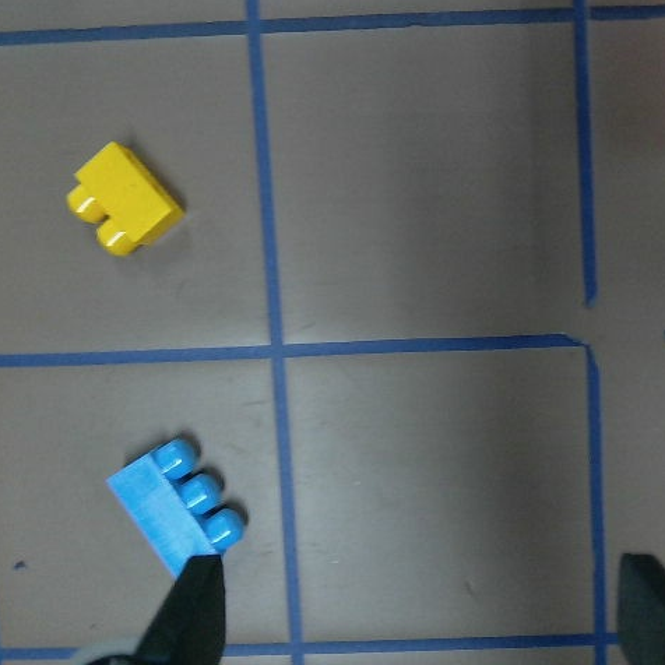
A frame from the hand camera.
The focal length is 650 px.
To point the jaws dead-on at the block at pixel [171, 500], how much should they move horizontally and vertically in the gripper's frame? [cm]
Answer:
Left: 16.4 cm and down: 10.1 cm.
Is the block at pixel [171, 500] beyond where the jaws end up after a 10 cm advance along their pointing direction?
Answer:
Yes.
